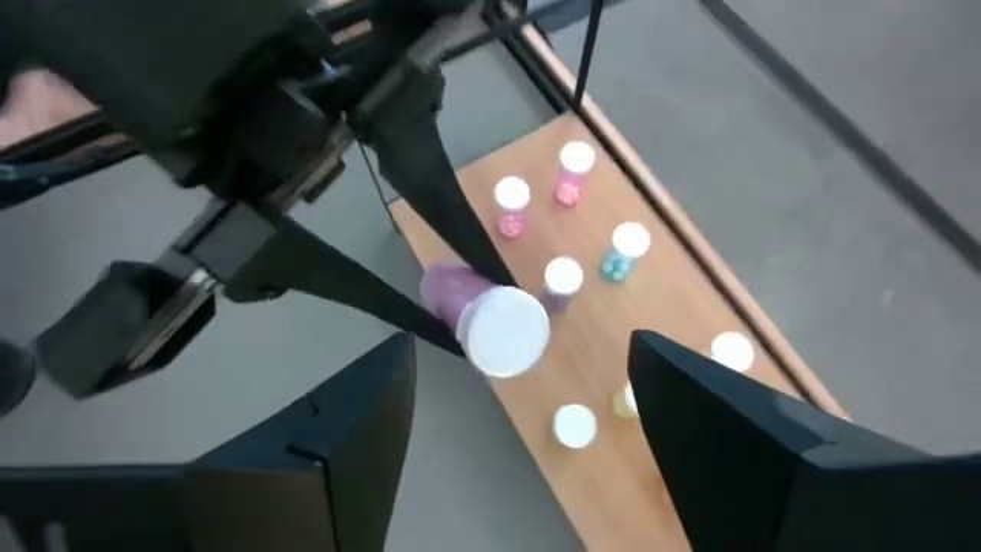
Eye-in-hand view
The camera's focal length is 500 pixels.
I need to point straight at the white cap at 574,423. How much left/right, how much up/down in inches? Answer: 1.7 to the right, then 5.5 down
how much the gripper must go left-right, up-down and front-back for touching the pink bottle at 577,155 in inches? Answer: 2.3 to the right, then 0.3 up, then 11.6 forward
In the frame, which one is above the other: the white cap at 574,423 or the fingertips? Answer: The fingertips
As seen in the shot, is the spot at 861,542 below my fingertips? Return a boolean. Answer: True
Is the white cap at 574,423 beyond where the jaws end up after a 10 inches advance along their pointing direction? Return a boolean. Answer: False
